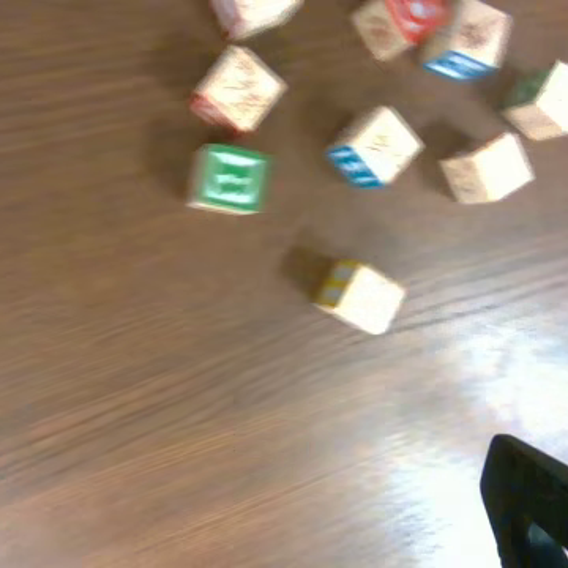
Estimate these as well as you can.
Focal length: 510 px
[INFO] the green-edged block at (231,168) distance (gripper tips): 18 cm.
